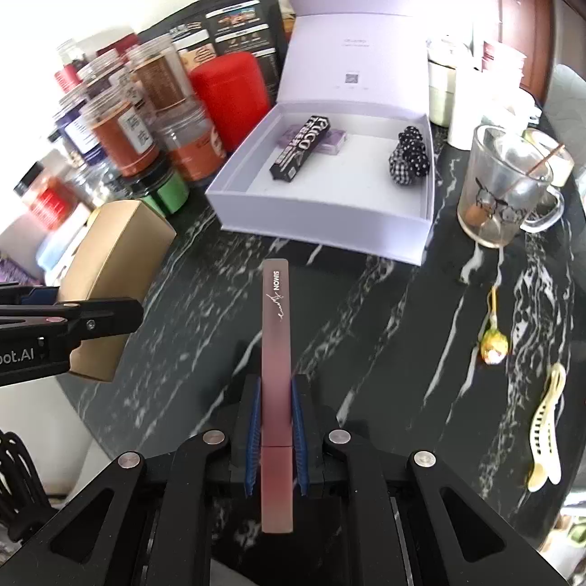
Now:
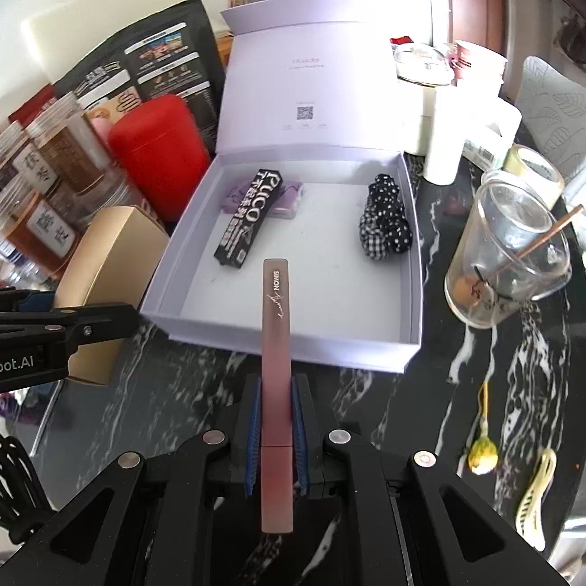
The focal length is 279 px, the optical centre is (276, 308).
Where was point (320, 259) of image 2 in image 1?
[356, 182]
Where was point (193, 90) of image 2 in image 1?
[261, 53]
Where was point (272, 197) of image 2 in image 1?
[321, 135]
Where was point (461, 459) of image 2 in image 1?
[473, 350]
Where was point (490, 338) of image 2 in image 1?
[497, 256]
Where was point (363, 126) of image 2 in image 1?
[397, 92]
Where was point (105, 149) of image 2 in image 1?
[189, 80]
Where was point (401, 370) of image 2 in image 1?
[418, 262]
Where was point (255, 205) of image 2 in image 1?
[307, 138]
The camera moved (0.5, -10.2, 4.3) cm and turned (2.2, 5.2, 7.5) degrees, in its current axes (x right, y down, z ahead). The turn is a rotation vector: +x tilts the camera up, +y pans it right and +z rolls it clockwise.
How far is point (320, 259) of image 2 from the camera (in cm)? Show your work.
Same point in image 1: (356, 182)
Lens distortion: too large to triangulate
Estimated depth ≈ 27.2 cm
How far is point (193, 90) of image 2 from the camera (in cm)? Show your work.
Same point in image 1: (261, 53)
Lens distortion: too large to triangulate
Estimated depth ≈ 27.5 cm
